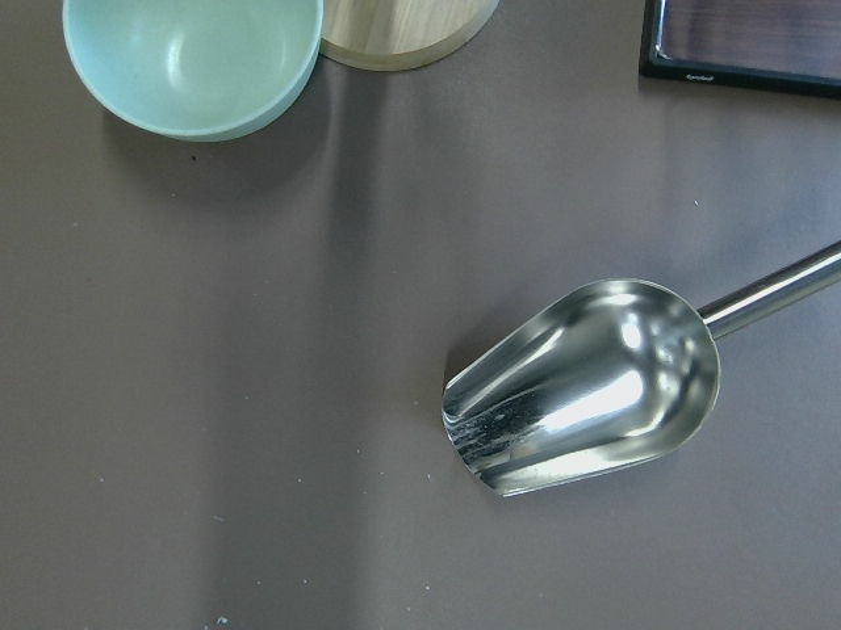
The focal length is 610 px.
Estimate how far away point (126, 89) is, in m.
0.333
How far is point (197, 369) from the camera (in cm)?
35.5
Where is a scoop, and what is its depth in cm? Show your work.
Location: (584, 387)
Endpoints: (628, 280), (672, 449)
Size in the image = √((672 - 628)² + (449 - 280)²) = 175 px
Actual size ≈ 9.1 cm
Depth = focal length × actual size / size in the image = 610 × 9.1 / 175 = 31.7 cm
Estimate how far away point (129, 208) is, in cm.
36.1
